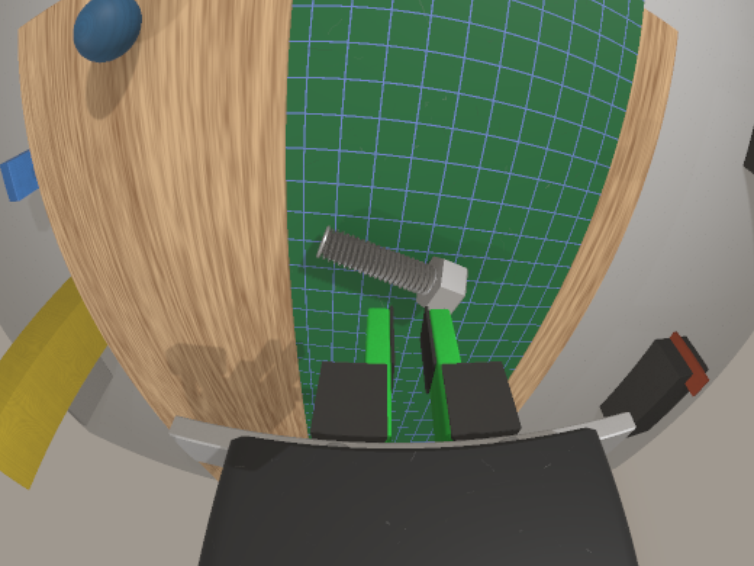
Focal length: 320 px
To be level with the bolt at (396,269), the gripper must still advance 7 cm.
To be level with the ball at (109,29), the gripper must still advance 6 cm.
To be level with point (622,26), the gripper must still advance 9 cm.
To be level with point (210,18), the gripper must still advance 10 cm.
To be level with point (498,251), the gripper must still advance 10 cm.
